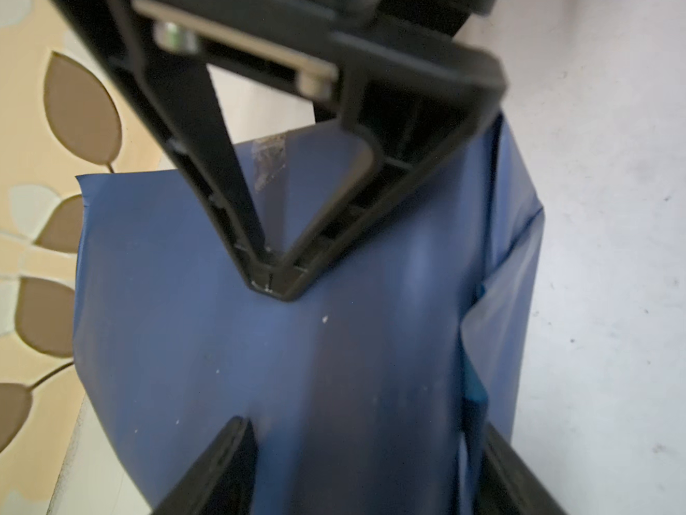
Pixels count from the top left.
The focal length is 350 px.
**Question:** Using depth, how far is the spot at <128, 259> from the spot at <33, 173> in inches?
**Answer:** 12.2

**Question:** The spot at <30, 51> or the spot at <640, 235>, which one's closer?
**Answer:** spot at <640, 235>

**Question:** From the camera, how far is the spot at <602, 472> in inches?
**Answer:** 4.2

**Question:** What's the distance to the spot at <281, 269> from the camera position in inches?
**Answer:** 3.9

